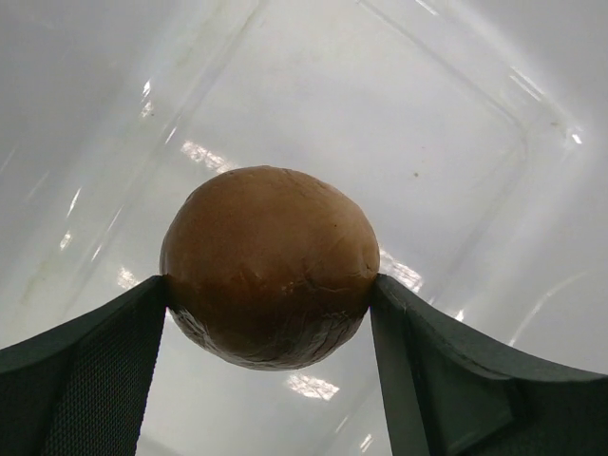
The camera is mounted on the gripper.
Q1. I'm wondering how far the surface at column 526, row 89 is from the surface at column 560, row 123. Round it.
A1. Roughly 3 centimetres

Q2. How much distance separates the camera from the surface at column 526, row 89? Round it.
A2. Roughly 26 centimetres

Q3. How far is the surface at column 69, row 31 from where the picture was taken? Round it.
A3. Roughly 23 centimetres

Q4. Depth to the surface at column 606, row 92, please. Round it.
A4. Roughly 27 centimetres

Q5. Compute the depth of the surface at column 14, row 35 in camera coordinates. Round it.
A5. Roughly 23 centimetres

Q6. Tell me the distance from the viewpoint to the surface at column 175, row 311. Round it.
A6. Roughly 13 centimetres

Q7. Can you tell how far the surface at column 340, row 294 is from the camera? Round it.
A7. Roughly 12 centimetres

